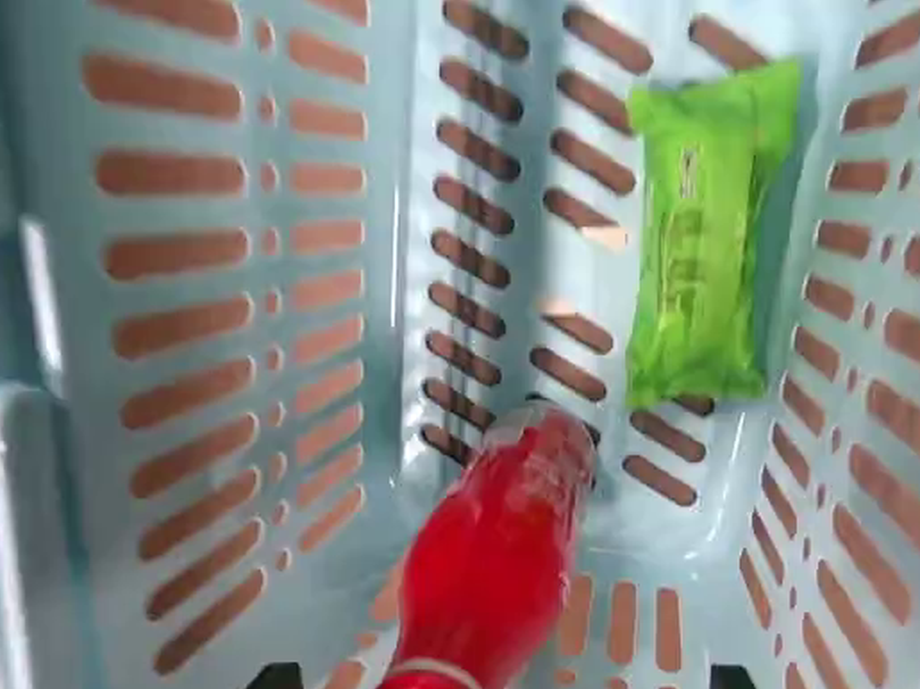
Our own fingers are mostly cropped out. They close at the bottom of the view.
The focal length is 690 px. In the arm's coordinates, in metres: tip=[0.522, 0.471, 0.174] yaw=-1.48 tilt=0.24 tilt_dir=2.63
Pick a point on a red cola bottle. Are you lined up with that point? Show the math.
Red cola bottle: at (488, 586)
Spot straight below the gripper: (511, 671)
Gap right in the picture ≈ -0.010 m
Gap up in the picture ≈ 0.009 m
Picture right, in the arm's axes = (cos(yaw), sin(yaw)) = (cos(-1.48), sin(-1.48)) = (0.091, -0.996)
Picture up, in the arm's axes = (-sin(yaw), cos(yaw)) = (0.996, 0.091)
Move = gap right · picture right + gap up · picture up = -0.010 · (0.091, -0.996) + 0.009 · (0.996, 0.091) = (0.008, 0.011) m
Target = tip + move = (0.522, 0.471) + (0.008, 0.011) = (0.530, 0.482) m
Length of the move = √(0.008² + 0.011²) = 0.014 m
Lined up (within 0.02 m)? 0.014 < 0.02, so yes
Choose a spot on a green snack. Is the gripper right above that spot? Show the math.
Green snack: at (706, 229)
Spot straight below the gripper: (511, 671)
Gap right in the picture ≈ 0.046 m
Gap up in the picture ≈ 0.091 m
Picture right, in the arm's axes = (cos(yaw), sin(yaw)) = (cos(-1.48), sin(-1.48)) = (0.091, -0.996)
Picture up, in the arm's axes = (-sin(yaw), cos(yaw)) = (0.996, 0.091)
Move = gap right · picture right + gap up · picture up = 0.046 · (0.091, -0.996) + 0.091 · (0.996, 0.091) = (0.095, -0.038) m
Target = tip + move = (0.522, 0.471) + (0.095, -0.038) = (0.617, 0.433) m
Length of the move = √(0.095² + (-0.038)²) = 0.102 m
Lined up (within 0.02 m)? 0.102 ≥ 0.02, so no
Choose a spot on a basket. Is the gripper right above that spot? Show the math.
Basket: at (190, 266)
Spot straight below the gripper: (511, 671)
Gap right in the picture ≈ -0.094 m
Gap up in the picture ≈ 0.085 m
Picture right, in the arm's axes = (cos(yaw), sin(yaw)) = (cos(-1.48), sin(-1.48)) = (0.091, -0.996)
Picture up, in the arm's axes = (-sin(yaw), cos(yaw)) = (0.996, 0.091)
Move = gap right · picture right + gap up · picture up = -0.094 · (0.091, -0.996) + 0.085 · (0.996, 0.091) = (0.076, 0.101) m
Target = tip + move = (0.522, 0.471) + (0.076, 0.101) = (0.598, 0.572) m
Length of the move = √(0.076² + 0.101²) = 0.126 m
Lined up (within 0.02 m)? 0.126 ≥ 0.02, so no
